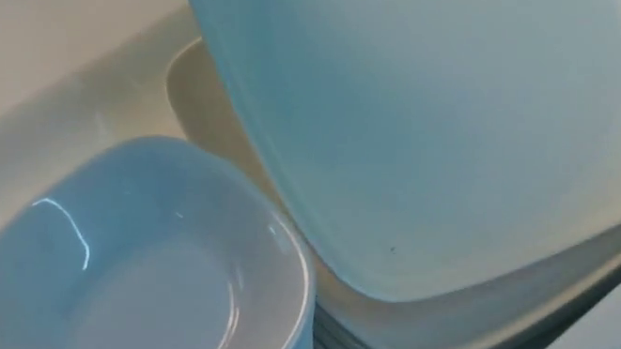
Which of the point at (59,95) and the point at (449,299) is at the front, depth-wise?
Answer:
the point at (449,299)
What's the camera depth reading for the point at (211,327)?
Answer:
13.4 inches
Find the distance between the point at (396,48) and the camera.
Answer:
17.2 inches
